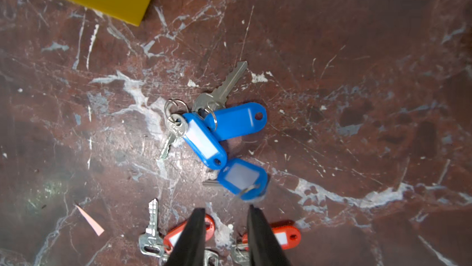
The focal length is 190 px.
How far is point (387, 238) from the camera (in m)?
0.158
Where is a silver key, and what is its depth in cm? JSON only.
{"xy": [212, 101], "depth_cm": 14.3}
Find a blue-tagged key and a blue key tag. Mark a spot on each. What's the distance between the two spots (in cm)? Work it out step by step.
Blue-tagged key: at (242, 119), depth ≈ 14.1 cm
Blue key tag: at (199, 137), depth ≈ 14.4 cm
Gap in the image plane ≈ 3.5 cm
Depth gap = 14.4 - 14.1 = 0.3 cm
Total distance = √(gap in the image plane² + depth gap²) = √(3.5² + 0.3²) = 3.5 cm
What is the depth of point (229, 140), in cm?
14.9
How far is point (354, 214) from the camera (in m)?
0.155
